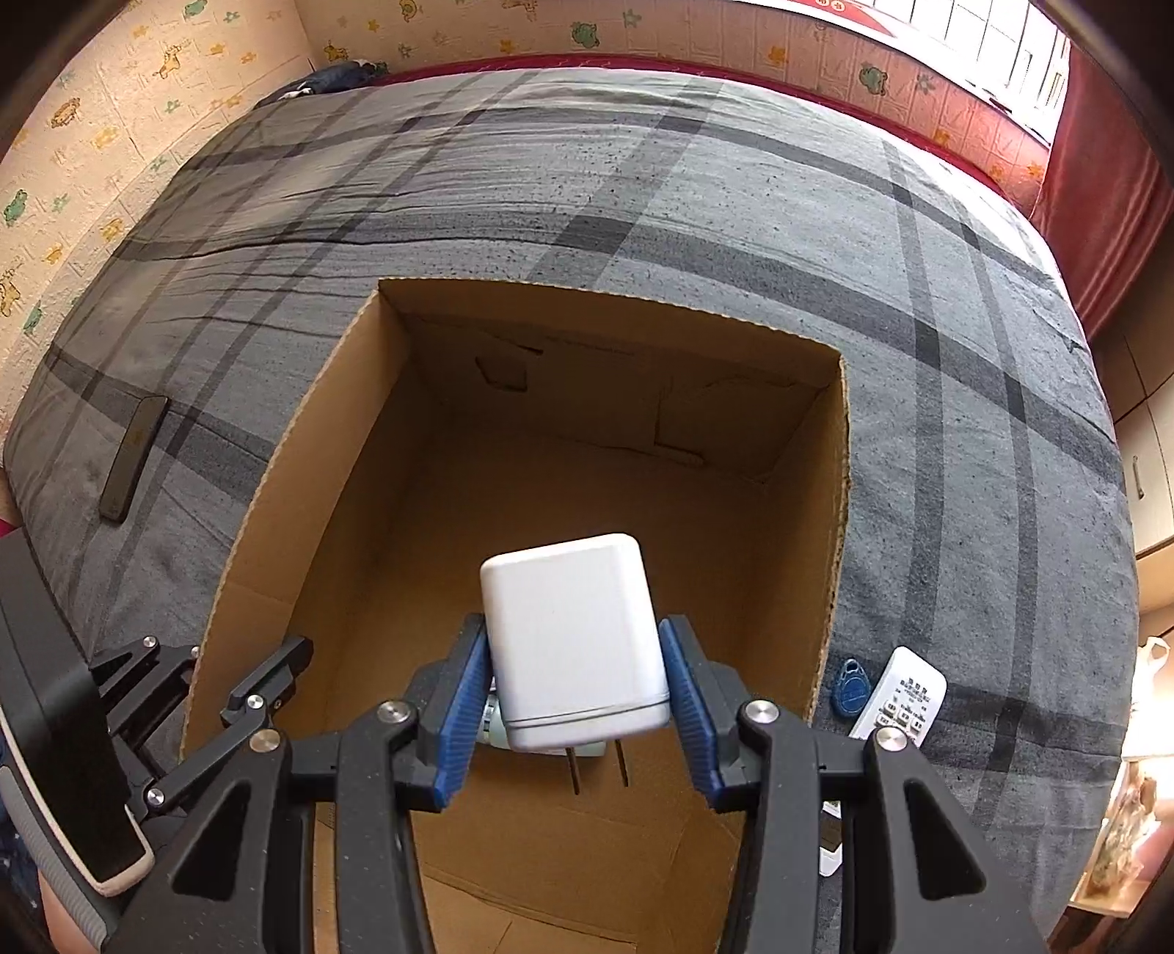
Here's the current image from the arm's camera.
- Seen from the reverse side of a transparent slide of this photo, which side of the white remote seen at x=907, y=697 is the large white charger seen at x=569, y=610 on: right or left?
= right
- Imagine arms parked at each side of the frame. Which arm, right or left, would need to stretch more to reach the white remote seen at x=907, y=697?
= left
